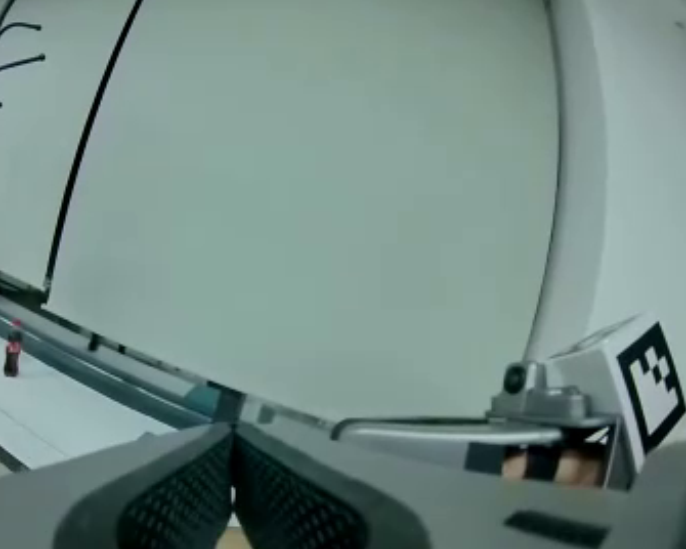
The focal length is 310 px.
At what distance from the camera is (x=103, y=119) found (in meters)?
0.87

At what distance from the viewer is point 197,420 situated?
3.351 feet

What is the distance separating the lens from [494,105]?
1038 mm

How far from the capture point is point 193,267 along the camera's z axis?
2.975 ft

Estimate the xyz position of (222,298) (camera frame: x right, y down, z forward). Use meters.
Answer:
(-0.374, 0.076, 0.917)

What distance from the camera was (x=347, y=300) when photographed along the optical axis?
96.3 cm

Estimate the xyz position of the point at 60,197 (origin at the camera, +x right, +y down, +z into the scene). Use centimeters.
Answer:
(-106.6, -31.8, 84.2)

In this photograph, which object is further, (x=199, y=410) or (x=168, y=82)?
(x=199, y=410)

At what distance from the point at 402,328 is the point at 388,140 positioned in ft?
1.93

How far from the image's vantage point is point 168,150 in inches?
35.43

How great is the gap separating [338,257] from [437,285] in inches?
12.48

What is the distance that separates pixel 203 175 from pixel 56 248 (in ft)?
2.25

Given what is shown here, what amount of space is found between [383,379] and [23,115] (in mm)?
1868

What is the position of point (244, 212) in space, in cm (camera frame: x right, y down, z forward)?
(-30.1, -20.1, 92.9)

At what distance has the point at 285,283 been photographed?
94.1cm

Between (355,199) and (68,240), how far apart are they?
3.487 ft

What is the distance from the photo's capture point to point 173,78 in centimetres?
90.3

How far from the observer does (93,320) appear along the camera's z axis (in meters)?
0.86

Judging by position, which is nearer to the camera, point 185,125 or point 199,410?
point 185,125

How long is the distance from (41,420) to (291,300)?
3.250 ft

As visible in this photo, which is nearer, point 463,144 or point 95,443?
point 95,443
